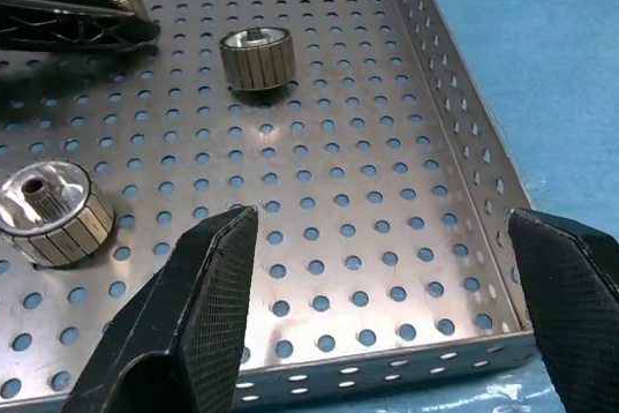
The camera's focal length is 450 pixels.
Question: Determine whether the metal roller at pixel (257, 54) is narrower than 20 millimeters. Yes or no?
Answer: no

Question: From this vantage point, how far off is the metal roller at pixel (257, 54), in mm?
Answer: Approximately 200 millimeters.

